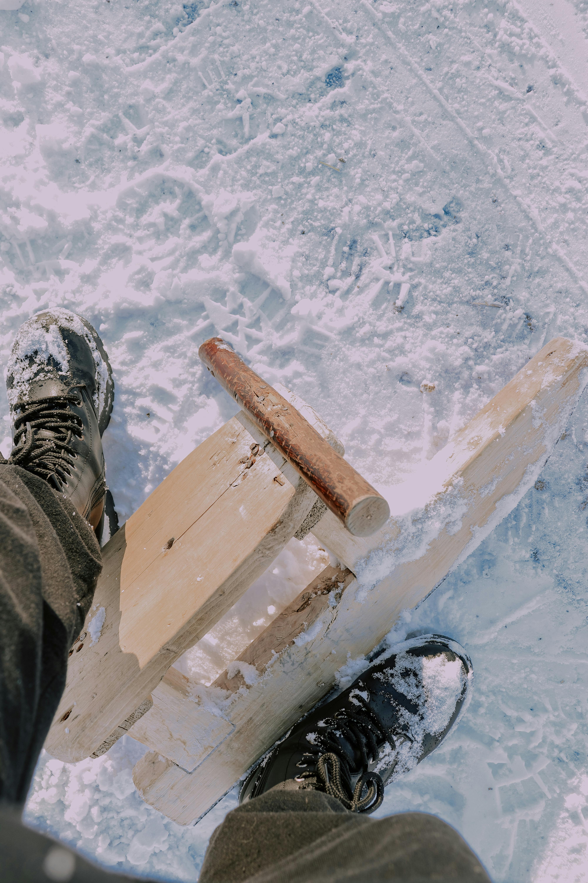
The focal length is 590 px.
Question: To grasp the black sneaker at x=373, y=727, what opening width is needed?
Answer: 0.10 m.

